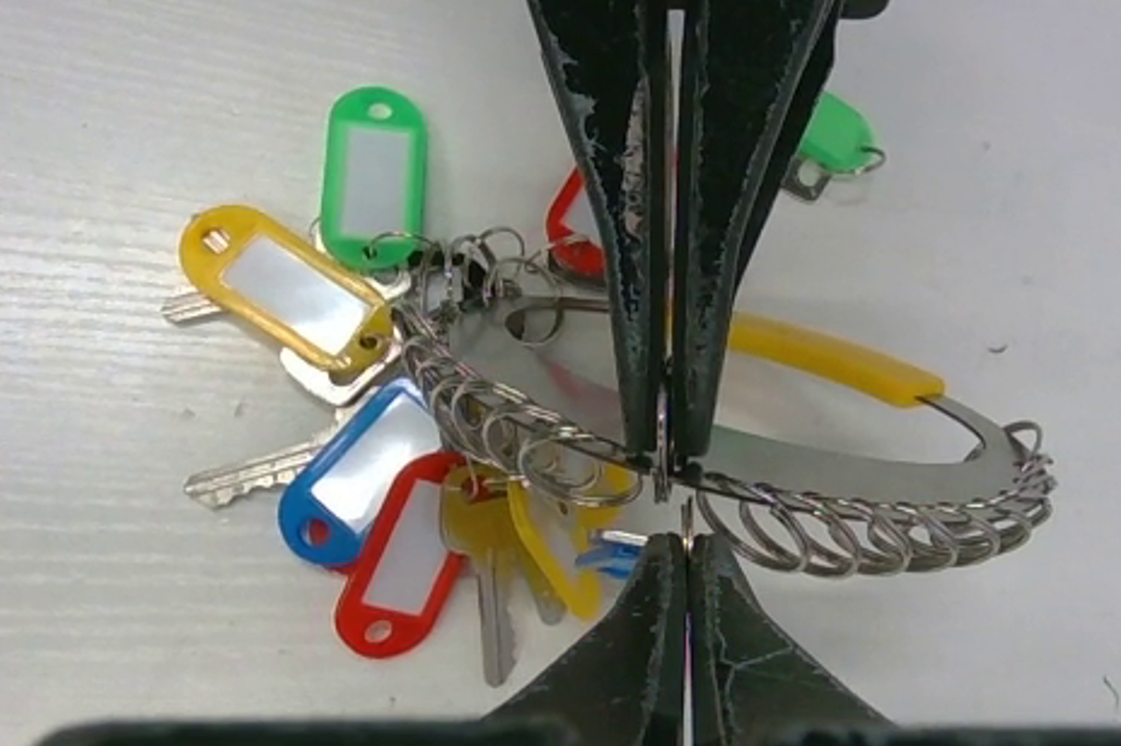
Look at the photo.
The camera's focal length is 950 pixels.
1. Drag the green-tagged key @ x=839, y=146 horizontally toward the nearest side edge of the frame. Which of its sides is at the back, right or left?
left
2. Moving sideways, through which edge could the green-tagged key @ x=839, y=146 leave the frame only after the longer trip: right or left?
left
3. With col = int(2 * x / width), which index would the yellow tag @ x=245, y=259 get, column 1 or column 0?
column 0
